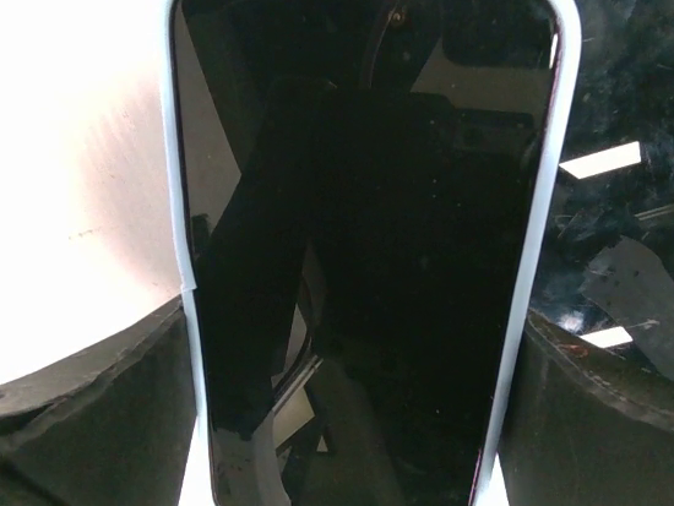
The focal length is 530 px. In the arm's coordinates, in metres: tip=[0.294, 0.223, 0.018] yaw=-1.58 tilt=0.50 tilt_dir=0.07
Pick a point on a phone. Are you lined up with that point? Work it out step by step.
Phone: pixel (365, 148)
Going straight down, the gripper lands at: (348, 295)
Gap right in the picture ≈ 0.006 m
Gap up in the picture ≈ 0.049 m
Picture right, in the arm's axes = (cos(yaw), sin(yaw)) = (cos(-1.58), sin(-1.58)) = (-0.009, -1.000)
Picture up, in the arm's axes = (-sin(yaw), cos(yaw)) = (1.000, -0.009)
Move = gap right × picture right + gap up × picture up = 0.006 × (-0.009, -1.000) + 0.049 × (1.000, -0.009) = (0.049, -0.006) m
Goal = tip + move = (0.294, 0.223) + (0.049, -0.006) = (0.343, 0.217) m
Length of the move = √(0.049² + (-0.006)²) = 0.049 m
Lined up (within 0.02 m)? 0.049 ≥ 0.02, so no
